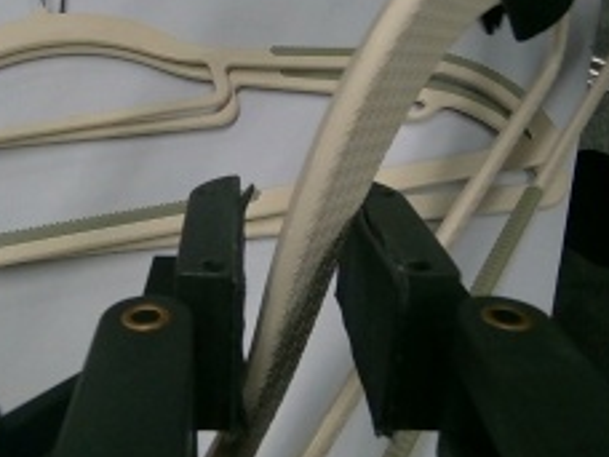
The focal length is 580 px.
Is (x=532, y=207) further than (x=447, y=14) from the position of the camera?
Yes

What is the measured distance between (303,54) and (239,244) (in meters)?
0.20

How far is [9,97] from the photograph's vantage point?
23.9 centimetres

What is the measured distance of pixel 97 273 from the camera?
0.21 m

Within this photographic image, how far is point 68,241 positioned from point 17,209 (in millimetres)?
27

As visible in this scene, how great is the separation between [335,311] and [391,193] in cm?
11.5

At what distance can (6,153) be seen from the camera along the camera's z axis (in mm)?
226

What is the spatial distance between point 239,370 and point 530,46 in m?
0.27

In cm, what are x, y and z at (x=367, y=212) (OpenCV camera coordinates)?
(1.0, -0.3, 9.6)

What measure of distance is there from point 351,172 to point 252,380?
0.04m

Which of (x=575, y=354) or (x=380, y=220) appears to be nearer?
(x=575, y=354)

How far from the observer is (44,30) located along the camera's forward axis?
25.7 cm

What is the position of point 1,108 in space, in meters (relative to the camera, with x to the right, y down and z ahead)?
(-0.132, -0.052, 0.236)

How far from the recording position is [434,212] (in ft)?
0.80

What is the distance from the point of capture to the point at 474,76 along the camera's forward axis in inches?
10.80

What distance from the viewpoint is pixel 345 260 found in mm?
101

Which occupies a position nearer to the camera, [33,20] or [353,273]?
[353,273]

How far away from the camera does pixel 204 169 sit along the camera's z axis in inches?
9.36

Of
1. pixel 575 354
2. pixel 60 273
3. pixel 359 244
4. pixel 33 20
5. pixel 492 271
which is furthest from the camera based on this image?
pixel 33 20

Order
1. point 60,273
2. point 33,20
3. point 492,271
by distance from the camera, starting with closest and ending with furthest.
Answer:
point 60,273, point 492,271, point 33,20

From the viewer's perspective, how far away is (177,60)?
26.1cm

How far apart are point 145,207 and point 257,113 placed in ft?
0.22

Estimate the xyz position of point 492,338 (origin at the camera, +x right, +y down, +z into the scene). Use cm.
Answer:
(2.2, 1.3, 7.3)
